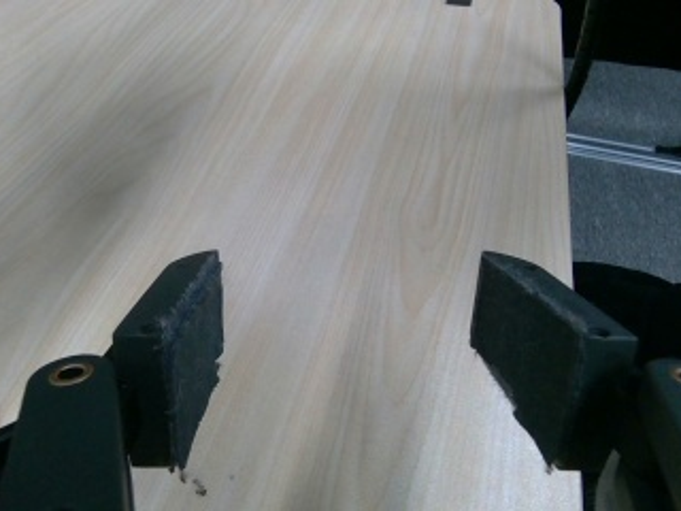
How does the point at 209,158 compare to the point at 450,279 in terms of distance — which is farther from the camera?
the point at 209,158

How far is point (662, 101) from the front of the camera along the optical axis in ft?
4.744

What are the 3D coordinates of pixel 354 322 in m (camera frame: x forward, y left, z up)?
(0.206, -0.006, -0.030)

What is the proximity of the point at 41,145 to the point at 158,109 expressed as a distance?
0.248 ft

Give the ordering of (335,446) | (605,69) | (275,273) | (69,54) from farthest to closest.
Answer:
(605,69) → (69,54) → (275,273) → (335,446)

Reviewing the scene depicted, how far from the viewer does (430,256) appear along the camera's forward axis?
231mm

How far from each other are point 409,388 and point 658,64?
4.828 feet

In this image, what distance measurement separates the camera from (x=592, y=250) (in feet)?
3.579

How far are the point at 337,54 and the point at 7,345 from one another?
0.286m

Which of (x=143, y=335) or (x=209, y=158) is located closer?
(x=143, y=335)

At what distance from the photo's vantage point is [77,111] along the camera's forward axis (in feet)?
0.975

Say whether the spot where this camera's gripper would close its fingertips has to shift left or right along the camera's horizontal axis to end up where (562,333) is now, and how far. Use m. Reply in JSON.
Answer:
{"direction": "right", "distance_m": 0.033}

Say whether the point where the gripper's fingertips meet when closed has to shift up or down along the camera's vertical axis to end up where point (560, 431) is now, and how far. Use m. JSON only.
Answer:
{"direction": "down", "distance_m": 0.020}

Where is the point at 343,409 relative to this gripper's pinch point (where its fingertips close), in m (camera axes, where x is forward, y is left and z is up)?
(0.068, 0.001, -0.053)

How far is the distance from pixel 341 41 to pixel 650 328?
29.1 centimetres

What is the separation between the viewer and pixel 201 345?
0.279 feet

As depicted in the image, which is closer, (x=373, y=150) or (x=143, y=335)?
(x=143, y=335)

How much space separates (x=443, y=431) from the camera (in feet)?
0.586

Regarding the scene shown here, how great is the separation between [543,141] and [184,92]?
23.8 cm

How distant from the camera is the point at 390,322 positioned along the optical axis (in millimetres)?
207

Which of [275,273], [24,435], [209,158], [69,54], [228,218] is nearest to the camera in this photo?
[24,435]

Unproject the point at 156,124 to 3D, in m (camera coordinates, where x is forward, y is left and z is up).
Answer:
(0.291, 0.119, 0.085)

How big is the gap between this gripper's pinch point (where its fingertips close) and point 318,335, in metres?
0.093

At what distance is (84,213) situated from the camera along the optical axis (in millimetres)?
241

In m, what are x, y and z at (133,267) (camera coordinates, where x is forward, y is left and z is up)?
(0.221, 0.102, -0.006)

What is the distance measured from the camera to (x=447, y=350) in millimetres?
200

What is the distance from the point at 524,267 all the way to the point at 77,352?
18.3 cm
